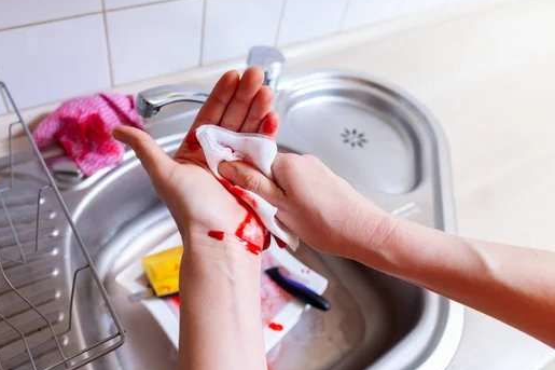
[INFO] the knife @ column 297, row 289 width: 0.8 inches
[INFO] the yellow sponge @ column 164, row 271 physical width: 2.6 inches
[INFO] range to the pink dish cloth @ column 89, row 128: 32.2 inches
